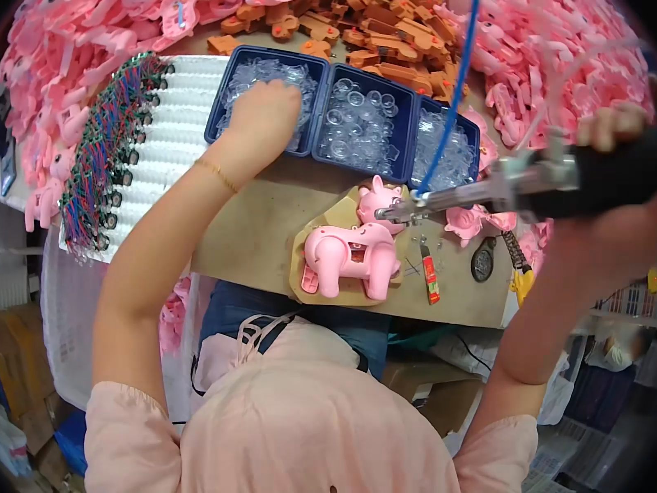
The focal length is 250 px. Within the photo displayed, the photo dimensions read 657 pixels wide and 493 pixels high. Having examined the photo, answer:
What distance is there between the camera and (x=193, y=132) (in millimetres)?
299

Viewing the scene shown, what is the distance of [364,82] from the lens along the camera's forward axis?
0.33 metres

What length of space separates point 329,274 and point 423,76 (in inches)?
15.24

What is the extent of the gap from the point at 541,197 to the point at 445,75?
427 millimetres

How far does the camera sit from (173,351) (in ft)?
2.61

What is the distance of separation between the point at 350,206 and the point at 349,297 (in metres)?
0.12

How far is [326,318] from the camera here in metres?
0.47

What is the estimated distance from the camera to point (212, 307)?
17.35 inches

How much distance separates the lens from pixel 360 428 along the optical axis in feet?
0.65

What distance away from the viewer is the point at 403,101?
0.35 meters

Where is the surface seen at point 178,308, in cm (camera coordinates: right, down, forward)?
(-57.4, 23.7, 82.1)

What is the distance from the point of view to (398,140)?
0.36m

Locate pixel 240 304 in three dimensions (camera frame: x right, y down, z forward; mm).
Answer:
(-156, 103, 420)

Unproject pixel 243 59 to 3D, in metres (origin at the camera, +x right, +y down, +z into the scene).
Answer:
(-0.121, -0.274, 0.279)

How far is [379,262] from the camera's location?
299 millimetres
